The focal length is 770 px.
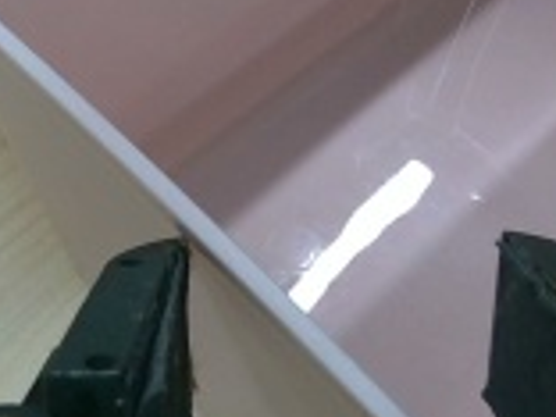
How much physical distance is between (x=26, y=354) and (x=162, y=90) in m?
0.08

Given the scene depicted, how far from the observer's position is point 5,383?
210 mm

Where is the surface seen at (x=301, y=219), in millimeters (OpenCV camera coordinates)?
(7, 3, 235)

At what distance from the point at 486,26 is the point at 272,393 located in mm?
205

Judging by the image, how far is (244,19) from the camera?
0.746ft

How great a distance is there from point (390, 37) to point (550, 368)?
8.06 inches

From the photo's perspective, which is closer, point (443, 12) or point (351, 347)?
point (351, 347)

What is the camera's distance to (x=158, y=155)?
0.765 ft

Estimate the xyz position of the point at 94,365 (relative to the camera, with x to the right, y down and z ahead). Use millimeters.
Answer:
(-17, 15, 72)

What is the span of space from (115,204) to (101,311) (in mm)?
39

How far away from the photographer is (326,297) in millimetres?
222

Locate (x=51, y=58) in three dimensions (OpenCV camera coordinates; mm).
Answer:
(-53, -35, 182)

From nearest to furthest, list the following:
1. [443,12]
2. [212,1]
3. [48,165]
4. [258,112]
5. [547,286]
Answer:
[547,286] < [48,165] < [212,1] < [258,112] < [443,12]

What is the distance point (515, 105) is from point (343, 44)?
2.42 inches

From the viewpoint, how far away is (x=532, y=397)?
3.47 inches

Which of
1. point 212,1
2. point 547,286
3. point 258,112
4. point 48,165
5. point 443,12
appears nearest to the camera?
point 547,286

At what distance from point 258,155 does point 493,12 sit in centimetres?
10.6

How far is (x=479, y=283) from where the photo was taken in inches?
8.87

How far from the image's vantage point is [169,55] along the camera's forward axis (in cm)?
21.2

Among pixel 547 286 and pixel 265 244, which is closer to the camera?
pixel 547 286

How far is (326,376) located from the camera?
0.08 meters

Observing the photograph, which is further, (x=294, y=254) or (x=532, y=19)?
(x=532, y=19)

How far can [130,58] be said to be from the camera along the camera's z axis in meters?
0.20
